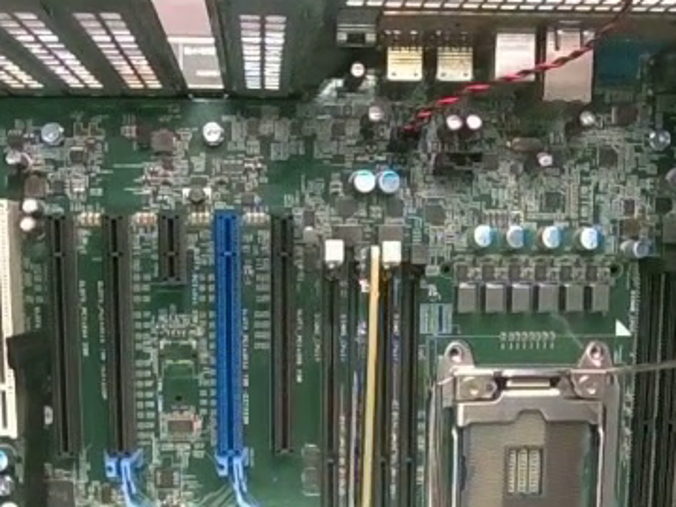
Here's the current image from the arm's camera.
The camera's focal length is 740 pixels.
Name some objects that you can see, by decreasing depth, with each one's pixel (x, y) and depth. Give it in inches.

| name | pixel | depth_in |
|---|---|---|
| black memory slot | [283, 234] | 10.8 |
| black expansion slot | [172, 249] | 10.7 |
| black memory slot | [63, 291] | 10.7 |
| black memory slot | [117, 253] | 10.7 |

